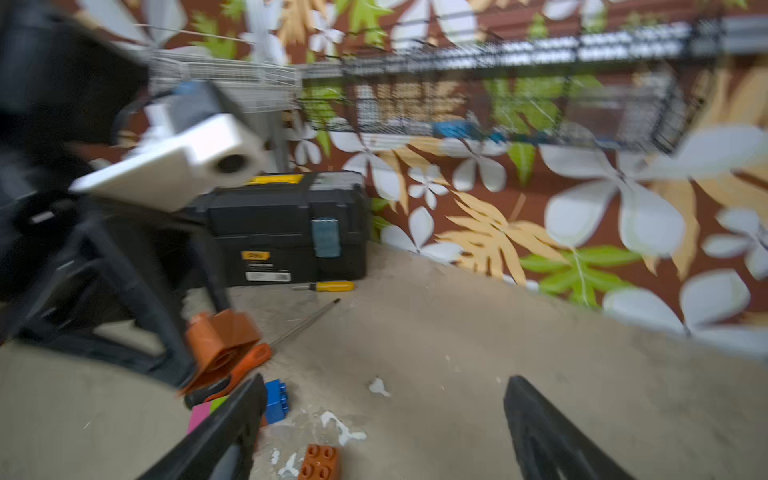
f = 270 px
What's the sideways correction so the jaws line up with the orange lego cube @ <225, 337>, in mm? 81 millimetres to the left
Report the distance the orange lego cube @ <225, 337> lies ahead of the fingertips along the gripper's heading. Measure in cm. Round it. 4 centimetres
